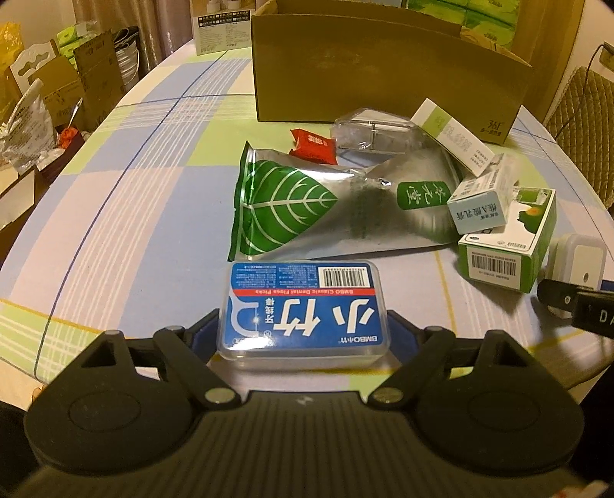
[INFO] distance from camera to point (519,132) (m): 0.36
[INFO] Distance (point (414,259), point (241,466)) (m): 0.19
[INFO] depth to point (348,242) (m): 0.19
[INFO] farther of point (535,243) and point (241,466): point (535,243)
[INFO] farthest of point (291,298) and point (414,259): point (414,259)
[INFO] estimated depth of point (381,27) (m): 0.21
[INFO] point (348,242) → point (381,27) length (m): 0.22
